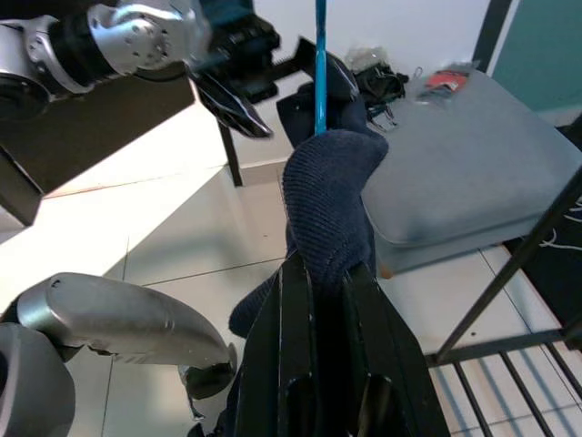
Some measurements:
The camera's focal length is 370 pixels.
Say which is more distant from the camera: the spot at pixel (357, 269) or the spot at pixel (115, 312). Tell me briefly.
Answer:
The more distant is the spot at pixel (115, 312).
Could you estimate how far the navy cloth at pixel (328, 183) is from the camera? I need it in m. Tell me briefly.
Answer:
It's about 0.098 metres away.
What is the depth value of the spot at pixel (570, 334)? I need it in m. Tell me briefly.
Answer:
Close to 0.784 metres.
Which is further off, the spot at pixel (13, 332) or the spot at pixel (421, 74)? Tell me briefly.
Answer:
The spot at pixel (421, 74) is further.
